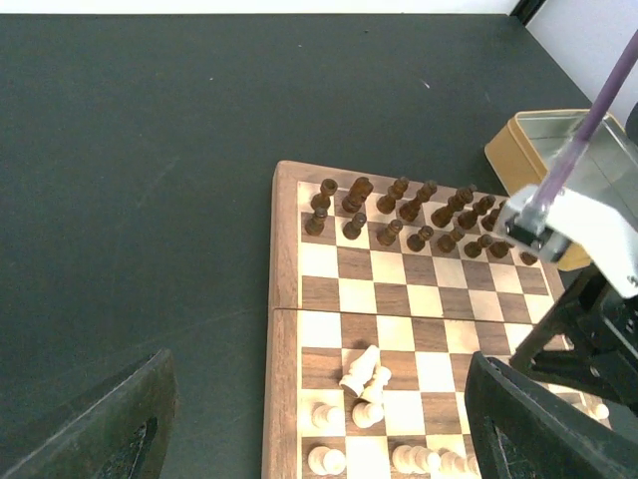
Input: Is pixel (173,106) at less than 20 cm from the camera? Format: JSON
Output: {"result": false}
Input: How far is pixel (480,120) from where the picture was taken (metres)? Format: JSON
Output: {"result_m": 0.519}
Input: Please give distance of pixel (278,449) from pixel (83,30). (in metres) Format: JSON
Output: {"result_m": 0.444}
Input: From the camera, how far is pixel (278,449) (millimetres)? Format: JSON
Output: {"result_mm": 249}
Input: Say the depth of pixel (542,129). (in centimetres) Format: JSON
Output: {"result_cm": 50.7}
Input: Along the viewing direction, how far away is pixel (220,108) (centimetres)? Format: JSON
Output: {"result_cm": 40.3}
